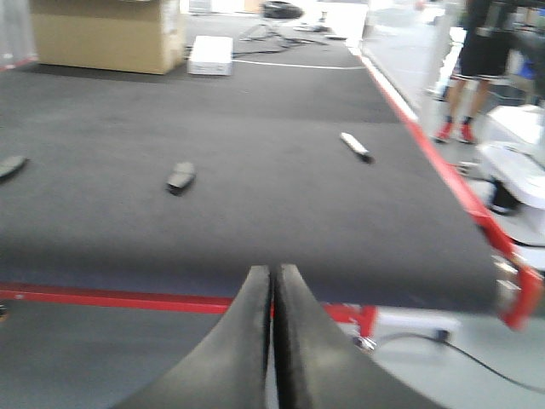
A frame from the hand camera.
Q1. i need the depth for the cardboard box at (107, 39)
Answer in metres.
A1. 1.40

Q2. i need the depth for the spot at pixel (516, 365)
Answer in metres.
A2. 1.33

Q3. i need the depth for the spot at pixel (125, 65)
Answer in metres.
A3. 1.43

Q4. i need the depth for the spot at pixel (203, 193)
Answer in metres.
A4. 0.71

Q5. i need the depth for the spot at pixel (371, 129)
Answer in metres.
A5. 1.04

Q6. i need the depth for the spot at pixel (524, 215)
Answer in metres.
A6. 1.54

Q7. From the camera's viewpoint, is the spot at pixel (506, 245) closer in than the spot at pixel (249, 63)? (yes/no)
A7. Yes

Q8. Could you tell me how far apart the cardboard box at (107, 39) and the spot at pixel (524, 215) really are? Answer in metres.
A8. 1.58

